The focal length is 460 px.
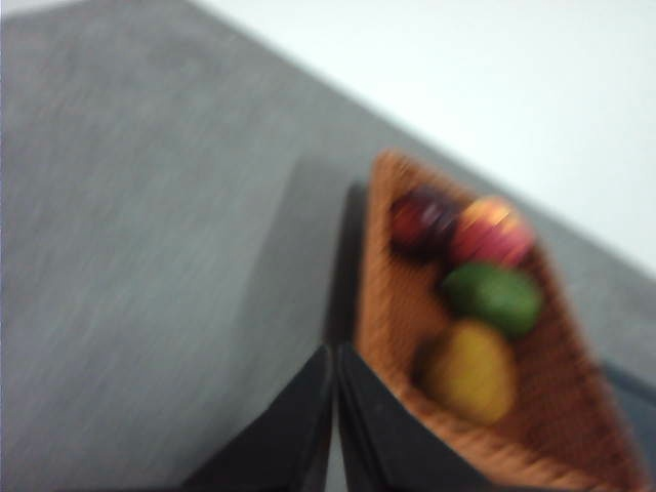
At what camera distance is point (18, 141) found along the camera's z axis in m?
0.301

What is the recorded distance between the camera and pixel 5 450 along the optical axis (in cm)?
18.0

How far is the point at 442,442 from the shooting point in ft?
0.256

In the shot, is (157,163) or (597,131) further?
(597,131)

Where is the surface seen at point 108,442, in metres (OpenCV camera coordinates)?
(-0.098, 0.085, 0.202)

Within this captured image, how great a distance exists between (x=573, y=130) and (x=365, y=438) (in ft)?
2.491

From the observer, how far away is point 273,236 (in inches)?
14.30

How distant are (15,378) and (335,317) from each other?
18.9 centimetres

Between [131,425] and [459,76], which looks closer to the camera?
[131,425]

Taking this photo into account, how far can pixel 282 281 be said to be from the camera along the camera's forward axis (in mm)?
331

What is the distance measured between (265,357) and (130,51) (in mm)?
364

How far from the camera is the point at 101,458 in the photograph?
0.196 metres

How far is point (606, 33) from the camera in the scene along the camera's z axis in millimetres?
632

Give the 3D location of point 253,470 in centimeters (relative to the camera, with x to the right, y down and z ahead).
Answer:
(-1.2, 3.4, 7.0)

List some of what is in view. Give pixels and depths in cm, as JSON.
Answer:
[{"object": "wicker basket", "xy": [532, 410], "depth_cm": 34.2}]

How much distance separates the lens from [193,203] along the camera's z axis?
1.129 feet

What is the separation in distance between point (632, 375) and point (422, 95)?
1.498ft

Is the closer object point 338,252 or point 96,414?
point 96,414
